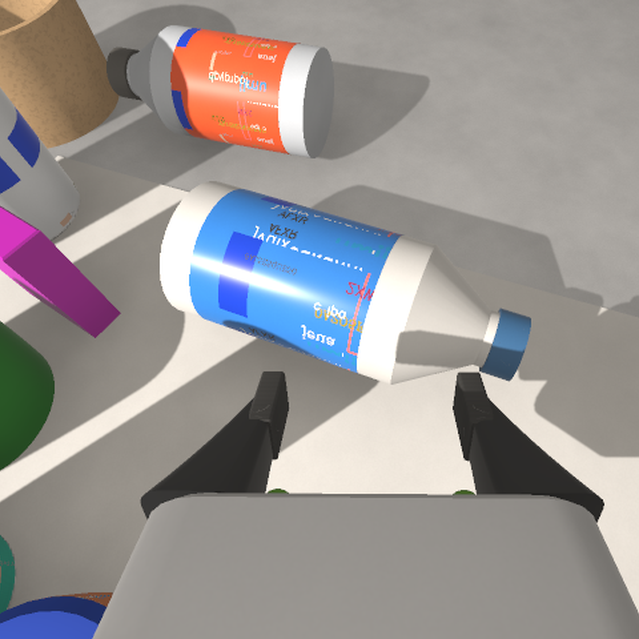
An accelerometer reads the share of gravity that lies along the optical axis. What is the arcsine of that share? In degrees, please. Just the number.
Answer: 61
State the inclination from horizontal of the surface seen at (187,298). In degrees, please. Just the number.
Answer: 77
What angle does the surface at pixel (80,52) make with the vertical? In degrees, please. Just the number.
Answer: 1
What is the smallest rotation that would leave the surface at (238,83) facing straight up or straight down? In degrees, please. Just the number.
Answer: 44
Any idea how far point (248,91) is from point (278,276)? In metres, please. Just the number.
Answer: 0.141
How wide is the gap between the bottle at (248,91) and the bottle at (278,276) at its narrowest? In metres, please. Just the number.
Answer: 0.059
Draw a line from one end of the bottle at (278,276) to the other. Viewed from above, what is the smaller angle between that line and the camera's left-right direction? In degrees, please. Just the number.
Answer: 23
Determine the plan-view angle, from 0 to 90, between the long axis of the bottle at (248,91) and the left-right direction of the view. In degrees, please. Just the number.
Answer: 17
